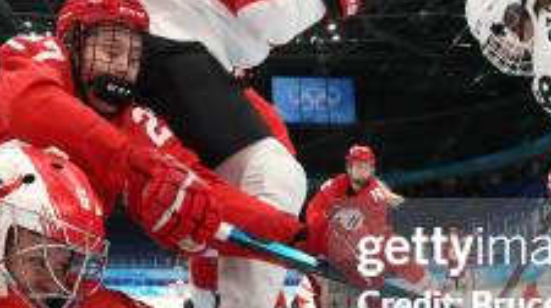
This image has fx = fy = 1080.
- Report the depth value at the hockey glove near (170, 201).
- 2.27 meters
- Order the red and white helmet near (37, 213) and the spot at (263, 155) by distance to the camera: which is closest?
- the red and white helmet near (37, 213)
- What distance separates the spot at (206, 221) from the camera?
- 2.28 meters
- Which lies at a shorter distance from the camera: the spot at (197, 3) or the spot at (192, 201)?
- the spot at (192, 201)
- how far away is the red and white helmet near (37, 213) from the spot at (263, 155)
- 0.94 meters
